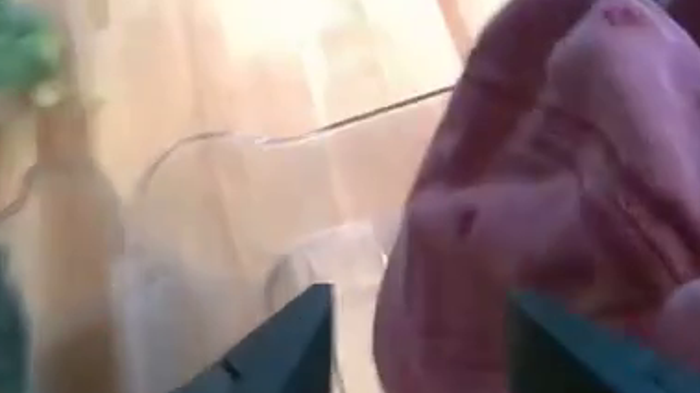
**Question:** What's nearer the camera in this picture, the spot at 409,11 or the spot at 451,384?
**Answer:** The spot at 451,384.

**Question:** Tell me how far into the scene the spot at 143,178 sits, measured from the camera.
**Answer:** 362 millimeters.

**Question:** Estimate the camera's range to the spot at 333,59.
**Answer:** 365 millimeters.

